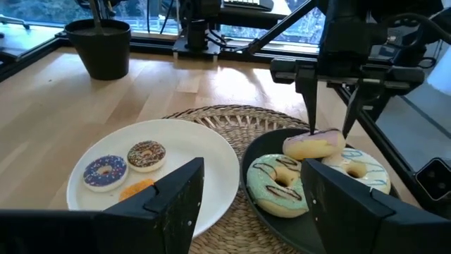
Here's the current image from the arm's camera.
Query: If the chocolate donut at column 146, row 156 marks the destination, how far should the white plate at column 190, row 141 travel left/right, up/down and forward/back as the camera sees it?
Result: left: 4.7 centimeters, down: 1.6 centimeters, back: 4.8 centimeters
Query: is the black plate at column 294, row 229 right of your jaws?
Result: yep
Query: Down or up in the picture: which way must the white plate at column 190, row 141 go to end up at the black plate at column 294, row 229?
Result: down
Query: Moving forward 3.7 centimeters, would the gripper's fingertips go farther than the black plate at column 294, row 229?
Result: nope
